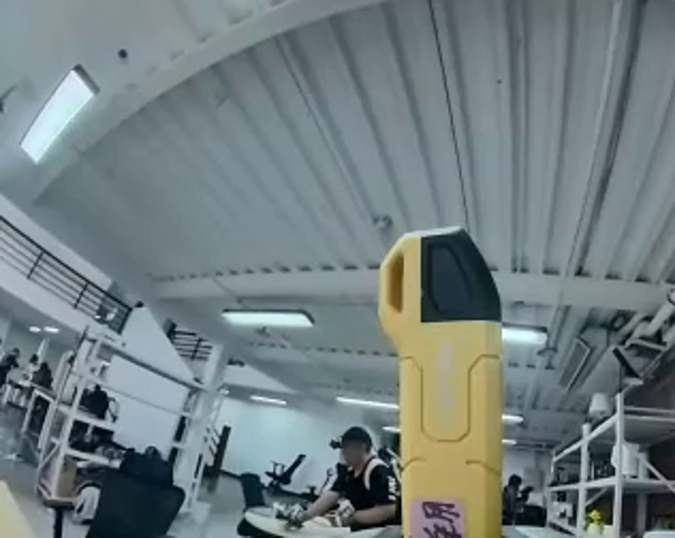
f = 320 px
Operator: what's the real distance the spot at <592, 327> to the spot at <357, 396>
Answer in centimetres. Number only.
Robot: 383.0
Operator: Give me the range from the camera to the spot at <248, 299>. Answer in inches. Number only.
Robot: 160.8
